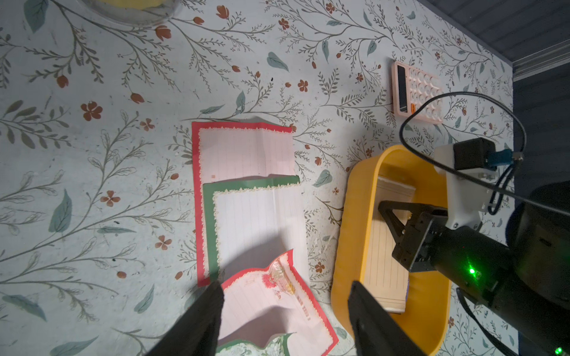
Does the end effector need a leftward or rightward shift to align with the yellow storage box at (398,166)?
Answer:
right
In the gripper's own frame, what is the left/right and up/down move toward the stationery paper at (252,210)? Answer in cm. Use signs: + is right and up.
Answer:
(-3.8, -5.0)
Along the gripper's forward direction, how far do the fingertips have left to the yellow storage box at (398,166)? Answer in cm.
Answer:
20.8
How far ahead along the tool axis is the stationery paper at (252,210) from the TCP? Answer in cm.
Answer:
13.1
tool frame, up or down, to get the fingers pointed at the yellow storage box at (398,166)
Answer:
down
